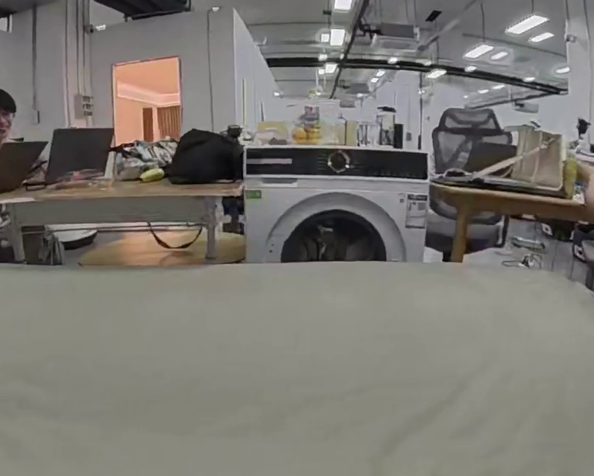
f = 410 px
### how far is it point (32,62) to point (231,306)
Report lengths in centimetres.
641.4

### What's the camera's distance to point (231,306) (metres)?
0.679

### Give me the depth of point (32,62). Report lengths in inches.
197.1

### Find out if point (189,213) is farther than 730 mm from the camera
yep

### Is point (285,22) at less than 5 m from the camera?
nope

